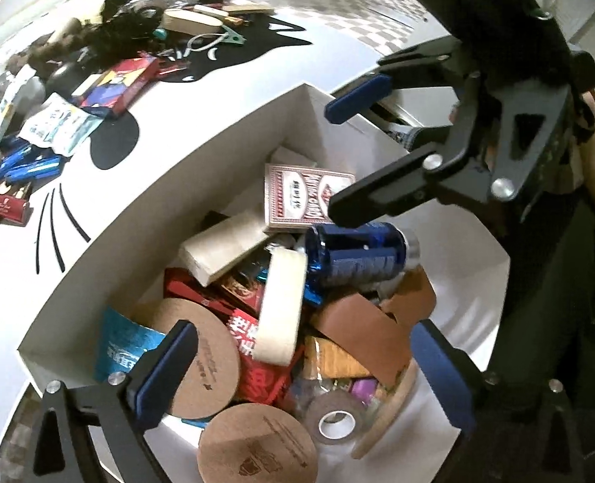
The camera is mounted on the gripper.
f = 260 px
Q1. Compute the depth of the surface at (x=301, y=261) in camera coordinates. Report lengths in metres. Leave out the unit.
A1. 0.195

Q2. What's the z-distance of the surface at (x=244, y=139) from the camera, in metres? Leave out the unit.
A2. 0.194

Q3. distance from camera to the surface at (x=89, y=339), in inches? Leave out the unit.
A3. 5.6

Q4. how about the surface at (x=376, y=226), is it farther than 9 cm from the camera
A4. Yes

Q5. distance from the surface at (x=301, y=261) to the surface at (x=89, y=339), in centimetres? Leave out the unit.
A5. 18.2

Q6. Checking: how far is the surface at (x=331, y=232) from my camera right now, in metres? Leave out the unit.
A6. 0.191

